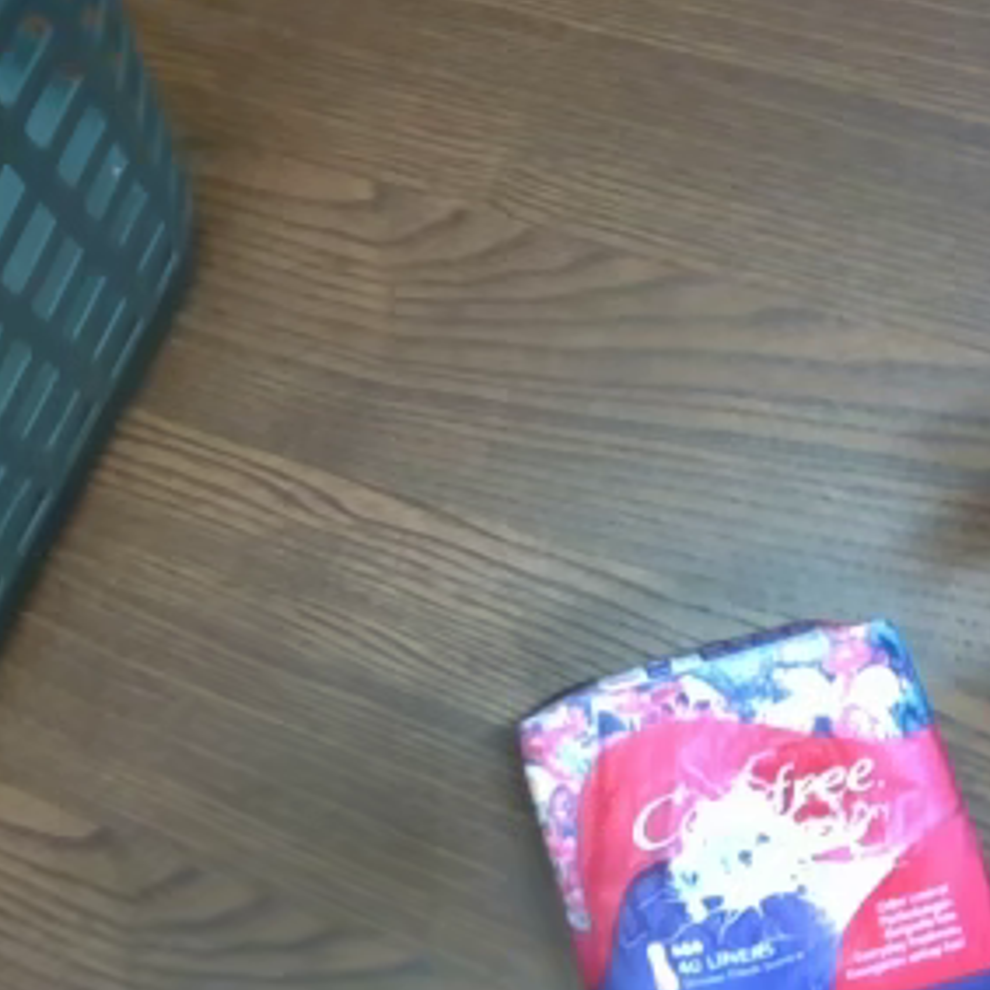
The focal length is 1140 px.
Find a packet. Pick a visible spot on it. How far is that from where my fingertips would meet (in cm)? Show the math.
Where the fingertips would meet: pixel (387, 975), depth ≈ 9.5 cm
Packet: pixel (739, 781), depth ≈ 35.8 cm
Ahead = object depth - fingertip depth = 35.8 - 9.5 = 26.3 cm
Right of the fingertips ≈ 10.8 cm
Down from the fingertips ≈ 3.2 cm
Straight-line distance = √(ahead² + right² + down²) = √(26.3² + 10.8² + 3.2²) = 28.6 cm
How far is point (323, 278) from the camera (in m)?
0.470
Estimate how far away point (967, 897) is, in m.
0.348
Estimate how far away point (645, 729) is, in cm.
36.8
